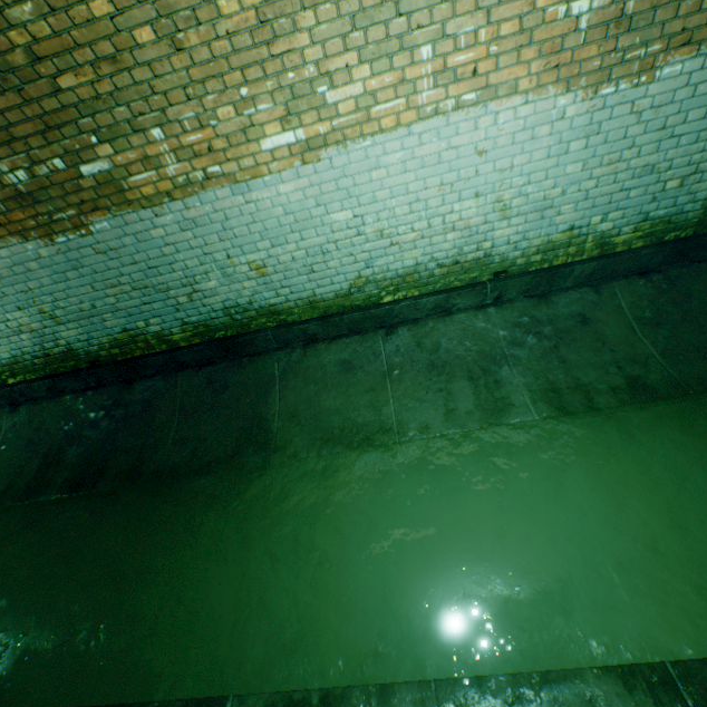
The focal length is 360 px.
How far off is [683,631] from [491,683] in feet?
3.80

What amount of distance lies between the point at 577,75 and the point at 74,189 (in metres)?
4.29

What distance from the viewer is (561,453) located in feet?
9.87

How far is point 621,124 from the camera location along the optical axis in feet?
9.80

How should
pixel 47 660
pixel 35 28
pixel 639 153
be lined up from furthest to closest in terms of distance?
pixel 639 153 → pixel 47 660 → pixel 35 28

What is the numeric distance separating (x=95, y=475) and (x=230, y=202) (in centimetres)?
327

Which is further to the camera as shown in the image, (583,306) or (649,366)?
(583,306)

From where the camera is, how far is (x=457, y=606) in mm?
2398

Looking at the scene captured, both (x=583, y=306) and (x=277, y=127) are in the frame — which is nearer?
(x=277, y=127)

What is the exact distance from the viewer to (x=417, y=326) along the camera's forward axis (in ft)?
13.1

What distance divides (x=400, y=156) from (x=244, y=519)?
3.51 m

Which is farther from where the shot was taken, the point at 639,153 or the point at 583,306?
the point at 583,306

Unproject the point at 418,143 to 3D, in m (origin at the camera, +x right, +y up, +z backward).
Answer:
(0.56, 1.79, -3.03)

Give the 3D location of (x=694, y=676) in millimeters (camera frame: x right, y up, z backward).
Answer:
(1762, -1669, -1838)

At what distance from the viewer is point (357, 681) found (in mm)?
2232

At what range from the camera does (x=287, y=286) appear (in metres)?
3.90

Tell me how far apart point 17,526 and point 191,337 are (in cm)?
265

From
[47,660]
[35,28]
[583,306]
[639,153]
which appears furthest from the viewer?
[583,306]

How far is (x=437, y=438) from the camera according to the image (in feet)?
10.9

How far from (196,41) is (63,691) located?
15.5 feet

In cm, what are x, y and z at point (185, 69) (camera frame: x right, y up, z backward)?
(-123, 208, -262)

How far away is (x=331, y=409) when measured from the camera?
149 inches

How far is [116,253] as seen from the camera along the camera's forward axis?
11.8ft
